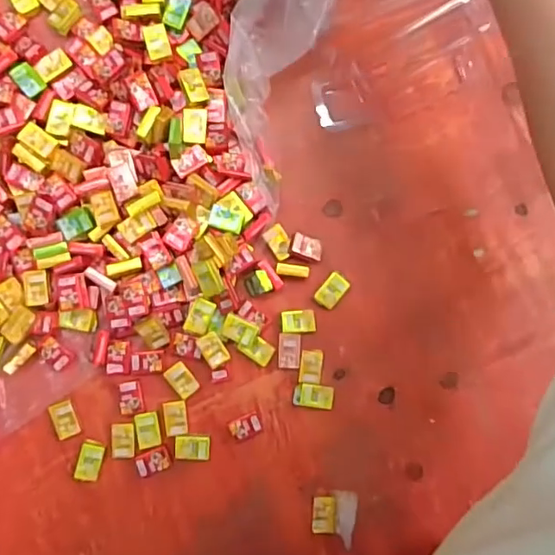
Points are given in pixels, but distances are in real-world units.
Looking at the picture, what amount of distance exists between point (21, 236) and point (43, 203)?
34 millimetres

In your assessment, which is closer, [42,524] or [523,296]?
[42,524]

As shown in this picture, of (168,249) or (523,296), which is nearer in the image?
(168,249)

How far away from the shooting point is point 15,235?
1.285 feet

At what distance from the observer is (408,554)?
418 mm

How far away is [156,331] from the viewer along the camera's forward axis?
1.312 feet

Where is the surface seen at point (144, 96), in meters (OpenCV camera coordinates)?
(-0.097, -0.132, 0.391)

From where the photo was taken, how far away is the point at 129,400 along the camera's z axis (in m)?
0.40

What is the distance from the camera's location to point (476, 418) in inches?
16.90

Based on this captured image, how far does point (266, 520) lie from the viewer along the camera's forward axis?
16.22 inches

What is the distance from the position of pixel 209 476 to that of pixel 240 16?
34.3cm

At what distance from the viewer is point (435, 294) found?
43.2 centimetres

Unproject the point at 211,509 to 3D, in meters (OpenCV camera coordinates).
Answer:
(-0.050, 0.176, 0.407)

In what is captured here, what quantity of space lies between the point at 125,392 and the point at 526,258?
0.34 m

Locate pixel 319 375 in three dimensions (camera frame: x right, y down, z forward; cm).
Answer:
(3.3, 7.6, 41.3)

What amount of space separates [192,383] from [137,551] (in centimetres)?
13.2

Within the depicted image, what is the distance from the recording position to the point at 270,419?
16.42 inches

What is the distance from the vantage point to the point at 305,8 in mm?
419

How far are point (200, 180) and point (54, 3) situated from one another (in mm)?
183

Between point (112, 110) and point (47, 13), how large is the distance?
0.10 meters
